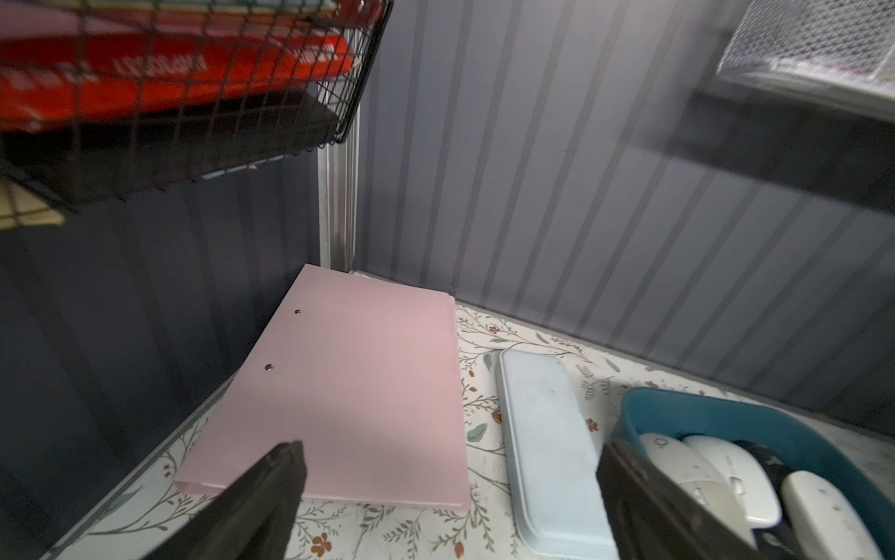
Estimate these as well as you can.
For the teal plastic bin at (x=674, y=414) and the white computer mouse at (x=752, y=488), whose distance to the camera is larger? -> the teal plastic bin
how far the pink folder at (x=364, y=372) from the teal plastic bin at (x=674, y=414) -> 0.363 m
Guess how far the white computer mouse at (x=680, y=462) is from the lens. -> 0.282 m
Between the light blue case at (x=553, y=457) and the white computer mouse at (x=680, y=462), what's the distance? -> 0.110 m
